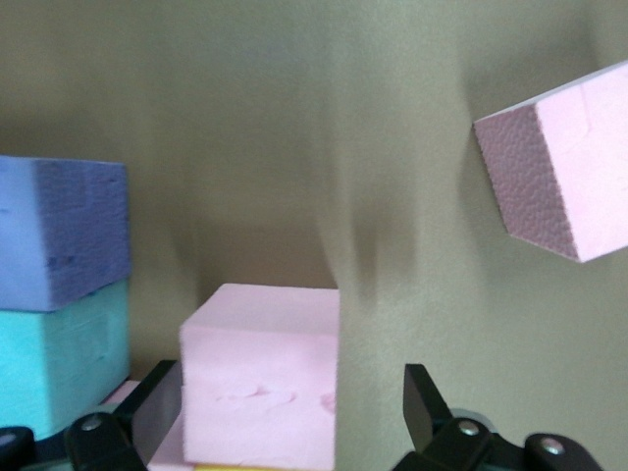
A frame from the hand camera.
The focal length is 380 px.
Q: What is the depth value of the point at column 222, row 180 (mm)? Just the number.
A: 193
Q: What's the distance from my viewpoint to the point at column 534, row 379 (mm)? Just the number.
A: 206
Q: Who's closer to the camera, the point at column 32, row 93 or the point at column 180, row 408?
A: point at column 180, row 408
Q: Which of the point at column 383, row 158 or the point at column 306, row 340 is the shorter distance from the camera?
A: point at column 306, row 340
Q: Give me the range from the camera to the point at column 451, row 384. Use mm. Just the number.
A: 208
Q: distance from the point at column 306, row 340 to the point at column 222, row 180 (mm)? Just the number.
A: 98
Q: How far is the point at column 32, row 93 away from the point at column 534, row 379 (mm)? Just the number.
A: 302
